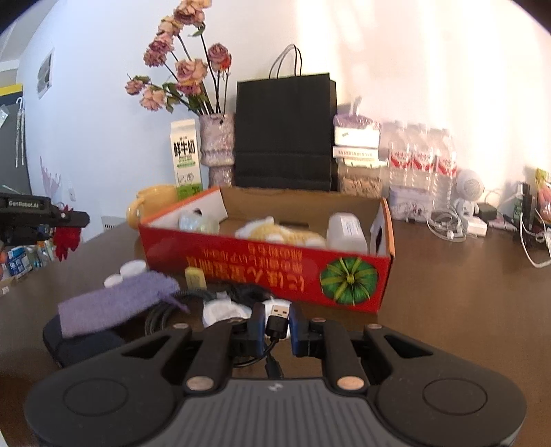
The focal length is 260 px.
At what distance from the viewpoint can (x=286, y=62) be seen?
583 millimetres

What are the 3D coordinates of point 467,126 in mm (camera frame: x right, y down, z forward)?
(506, -323, 482)

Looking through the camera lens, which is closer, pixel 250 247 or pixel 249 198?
pixel 250 247

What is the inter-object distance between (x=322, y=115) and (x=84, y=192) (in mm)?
1431

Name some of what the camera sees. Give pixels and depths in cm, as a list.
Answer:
- dark pouch [79,340]: 17.5 cm

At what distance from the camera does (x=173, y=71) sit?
2.305 feet

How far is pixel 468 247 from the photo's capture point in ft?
1.31

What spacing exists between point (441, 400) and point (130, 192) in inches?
49.23

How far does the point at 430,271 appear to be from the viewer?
330 mm

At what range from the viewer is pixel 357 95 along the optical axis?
0.57 meters

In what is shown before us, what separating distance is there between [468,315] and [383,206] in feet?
0.70

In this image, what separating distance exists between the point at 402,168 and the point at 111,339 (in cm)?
65.5

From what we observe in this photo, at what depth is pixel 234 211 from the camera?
1.734ft

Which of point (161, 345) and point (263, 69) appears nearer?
point (161, 345)

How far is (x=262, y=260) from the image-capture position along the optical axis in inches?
10.79

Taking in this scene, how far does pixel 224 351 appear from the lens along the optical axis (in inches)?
2.85

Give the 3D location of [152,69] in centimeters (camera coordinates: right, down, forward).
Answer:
(-48.7, -69.9, 73.1)

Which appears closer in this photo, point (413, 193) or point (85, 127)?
point (413, 193)
